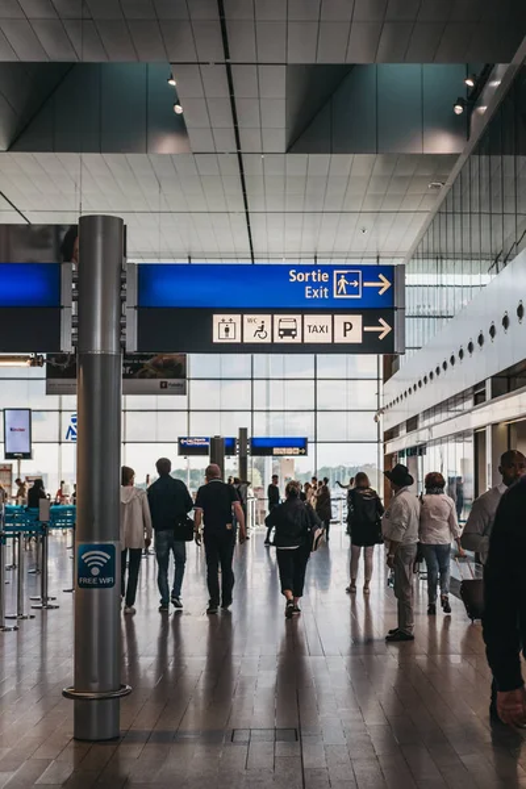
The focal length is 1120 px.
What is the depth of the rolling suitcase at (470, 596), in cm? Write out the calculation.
Opposite edges: (475, 563), (474, 621)
Physical size: about 34.8 cm
Apparent size = sqrt((475 - 474)^2 + (621 - 563)^2) = 58 px
Depth = focal length * physical size / apparent size = 1120 * 34.8 / 58 = 672.0 cm
